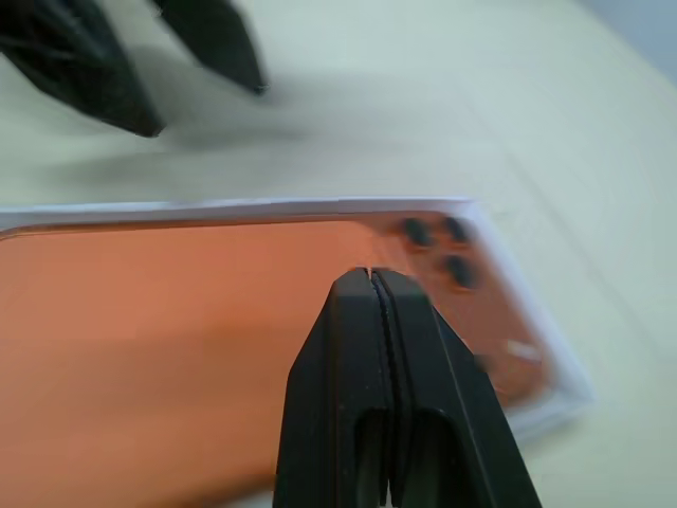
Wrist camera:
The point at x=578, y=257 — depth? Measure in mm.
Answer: About 213 millimeters from the camera.
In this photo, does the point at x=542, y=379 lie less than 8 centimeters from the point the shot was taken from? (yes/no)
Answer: No.
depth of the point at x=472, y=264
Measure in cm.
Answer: 16.0 centimeters, roughly.
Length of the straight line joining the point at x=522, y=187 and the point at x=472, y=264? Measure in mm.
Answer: Straight line: 104 millimeters.
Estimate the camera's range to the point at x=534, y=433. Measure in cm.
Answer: Its depth is about 13.9 centimeters.
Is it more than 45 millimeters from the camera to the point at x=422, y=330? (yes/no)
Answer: Yes.
